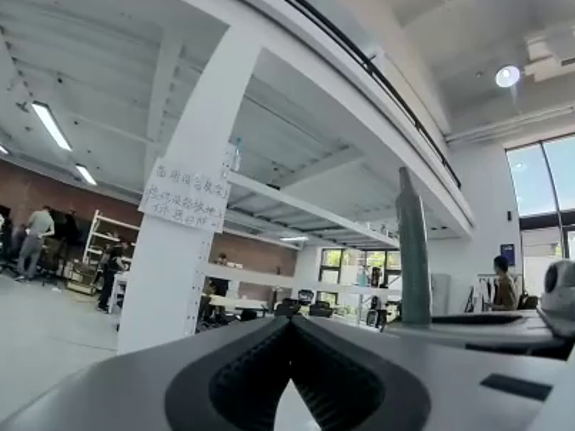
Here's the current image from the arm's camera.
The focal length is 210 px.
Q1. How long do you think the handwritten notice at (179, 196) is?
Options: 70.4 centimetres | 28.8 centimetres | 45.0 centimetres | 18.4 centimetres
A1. 28.8 centimetres

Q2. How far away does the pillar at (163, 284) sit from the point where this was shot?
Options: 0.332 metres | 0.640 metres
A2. 0.640 metres

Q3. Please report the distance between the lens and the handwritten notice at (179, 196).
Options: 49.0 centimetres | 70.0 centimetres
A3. 70.0 centimetres

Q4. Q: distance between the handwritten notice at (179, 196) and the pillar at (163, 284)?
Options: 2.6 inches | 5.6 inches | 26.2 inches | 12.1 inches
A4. 12.1 inches

